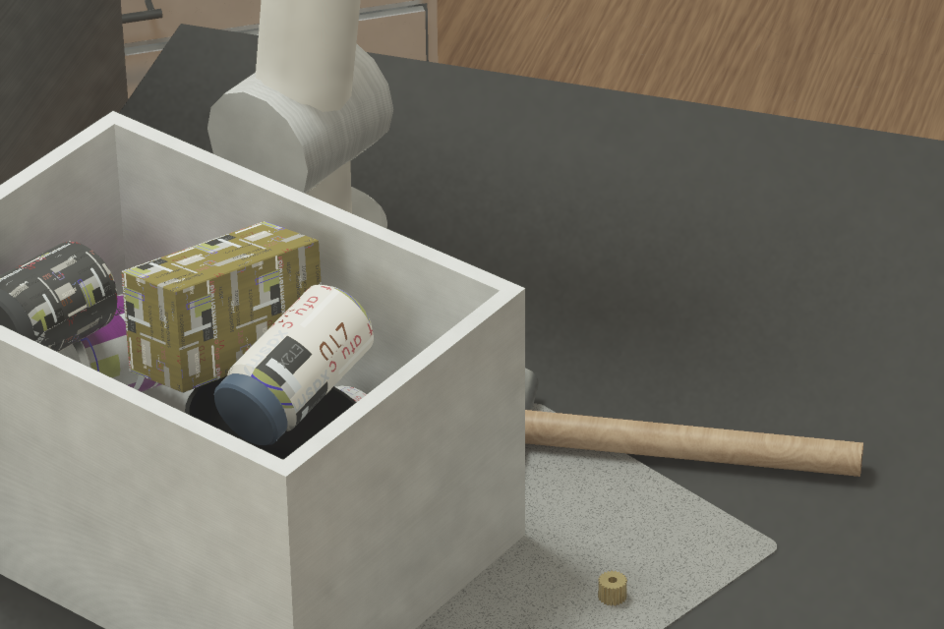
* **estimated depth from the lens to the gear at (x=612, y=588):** 2.65 m.
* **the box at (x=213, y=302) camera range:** 2.59 m.
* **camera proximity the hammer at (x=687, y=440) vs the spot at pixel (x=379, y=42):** The hammer at (x=687, y=440).
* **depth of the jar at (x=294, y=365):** 2.57 m.
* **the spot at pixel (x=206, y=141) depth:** 3.16 m.
